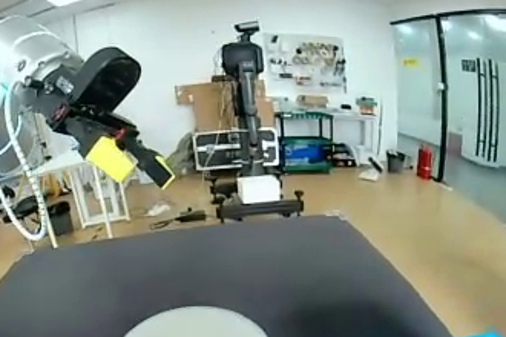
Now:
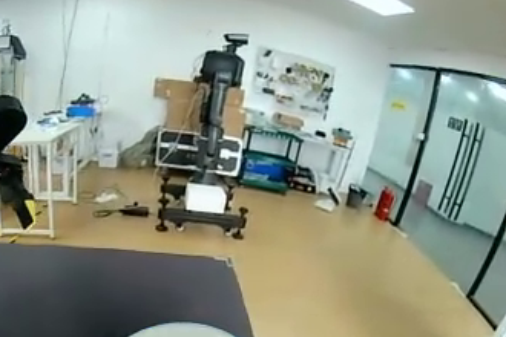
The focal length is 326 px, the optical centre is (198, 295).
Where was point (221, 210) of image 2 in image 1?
[277, 198]
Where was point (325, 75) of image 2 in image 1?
[335, 48]
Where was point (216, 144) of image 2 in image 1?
[257, 134]
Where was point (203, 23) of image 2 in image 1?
[203, 24]
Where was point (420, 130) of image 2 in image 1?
[439, 81]
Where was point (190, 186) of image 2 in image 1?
[241, 180]
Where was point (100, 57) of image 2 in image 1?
hidden
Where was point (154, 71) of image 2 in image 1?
[170, 80]
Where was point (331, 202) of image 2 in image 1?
[375, 171]
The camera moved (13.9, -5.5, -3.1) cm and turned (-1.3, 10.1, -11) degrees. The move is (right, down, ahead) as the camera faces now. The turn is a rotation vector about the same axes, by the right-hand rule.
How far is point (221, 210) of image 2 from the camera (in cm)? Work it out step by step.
In image 1: (277, 198)
Lens distortion: too large to triangulate
Depth by eye ≈ 241.5 cm
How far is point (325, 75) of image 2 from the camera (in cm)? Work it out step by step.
In image 1: (335, 48)
Lens distortion: too large to triangulate
Depth by eye ≈ 331.0 cm
